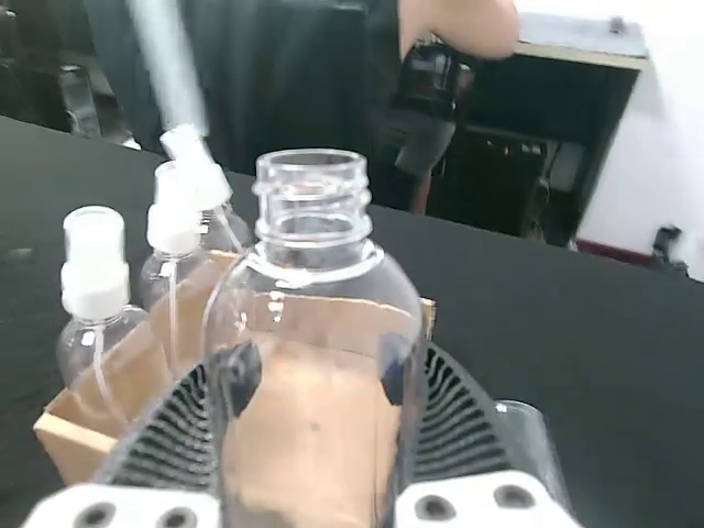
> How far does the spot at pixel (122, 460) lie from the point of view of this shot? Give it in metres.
Around 0.084 m.
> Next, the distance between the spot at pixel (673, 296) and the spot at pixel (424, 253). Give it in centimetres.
I get 18.7 cm.
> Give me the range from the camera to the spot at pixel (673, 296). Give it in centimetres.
I'd estimate 37.5 cm.
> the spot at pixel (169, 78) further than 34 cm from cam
Yes
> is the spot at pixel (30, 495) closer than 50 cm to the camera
Yes
